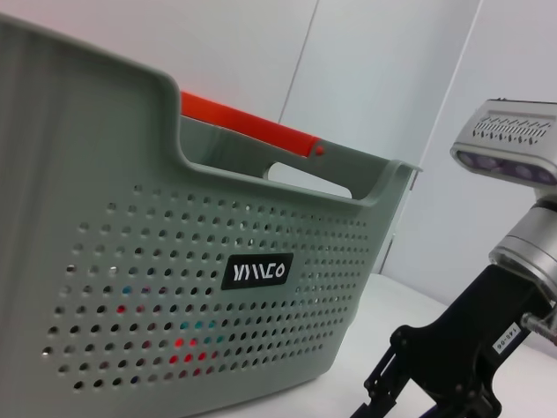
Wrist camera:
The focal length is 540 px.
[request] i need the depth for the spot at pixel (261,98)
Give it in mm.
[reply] 624 mm.
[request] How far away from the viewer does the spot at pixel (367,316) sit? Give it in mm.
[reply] 691 mm.
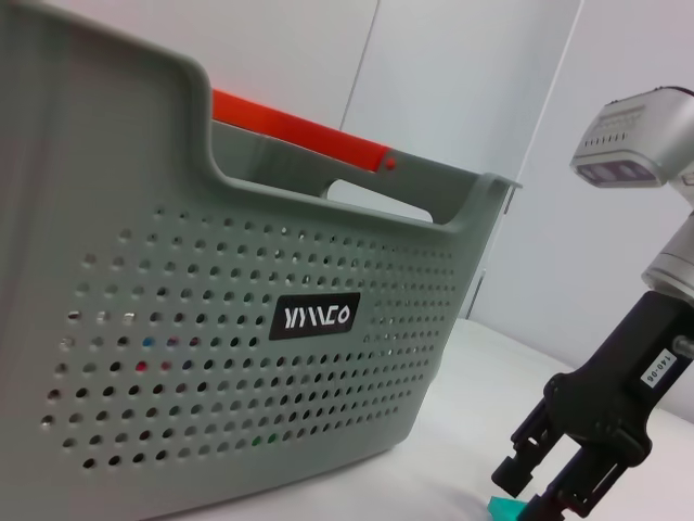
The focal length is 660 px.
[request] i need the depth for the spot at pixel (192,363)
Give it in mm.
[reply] 271 mm.
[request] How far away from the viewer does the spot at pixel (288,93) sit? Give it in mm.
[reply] 583 mm.
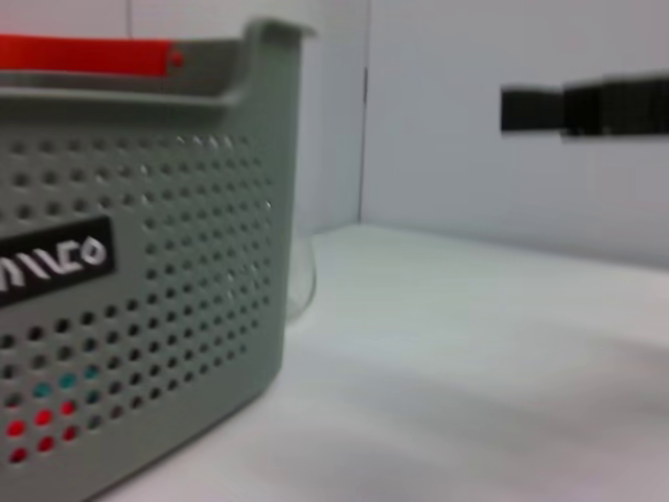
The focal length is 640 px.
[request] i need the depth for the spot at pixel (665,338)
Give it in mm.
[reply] 486 mm.
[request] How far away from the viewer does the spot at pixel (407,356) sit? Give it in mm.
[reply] 427 mm.
